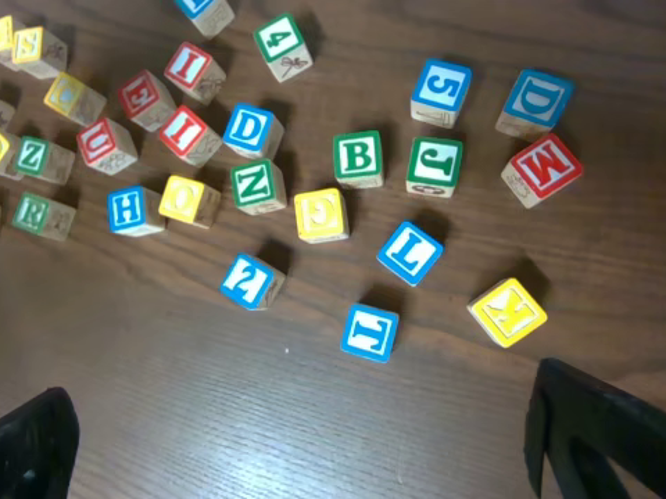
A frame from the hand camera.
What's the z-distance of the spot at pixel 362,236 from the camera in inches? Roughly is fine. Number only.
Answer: 13
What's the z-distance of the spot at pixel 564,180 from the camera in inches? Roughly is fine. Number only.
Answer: 11
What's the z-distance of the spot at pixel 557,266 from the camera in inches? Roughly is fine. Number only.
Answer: 12
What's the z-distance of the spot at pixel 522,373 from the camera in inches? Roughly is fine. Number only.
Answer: 12
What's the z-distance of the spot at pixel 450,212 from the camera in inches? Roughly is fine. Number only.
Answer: 12
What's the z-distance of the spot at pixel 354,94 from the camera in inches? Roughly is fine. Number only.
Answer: 13
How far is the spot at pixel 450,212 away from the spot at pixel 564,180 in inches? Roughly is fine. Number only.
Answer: 3
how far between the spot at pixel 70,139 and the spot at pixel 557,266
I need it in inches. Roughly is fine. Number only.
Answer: 15
